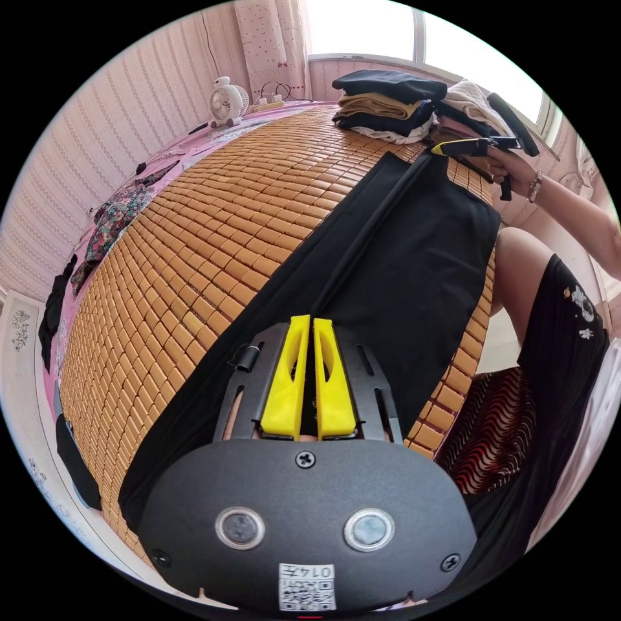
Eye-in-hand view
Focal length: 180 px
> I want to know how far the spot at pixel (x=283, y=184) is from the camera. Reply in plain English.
The camera is 36.9cm from the spot at pixel (x=283, y=184).
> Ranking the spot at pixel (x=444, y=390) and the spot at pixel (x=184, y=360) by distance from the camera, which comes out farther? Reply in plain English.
The spot at pixel (x=184, y=360), it's more distant.
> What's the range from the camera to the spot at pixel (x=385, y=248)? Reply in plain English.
Its depth is about 26.1cm.
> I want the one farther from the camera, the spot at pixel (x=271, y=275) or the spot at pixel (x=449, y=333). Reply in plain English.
The spot at pixel (x=271, y=275) is further.
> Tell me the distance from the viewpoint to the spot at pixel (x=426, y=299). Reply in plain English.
The spot at pixel (x=426, y=299) sits about 22.9cm away.
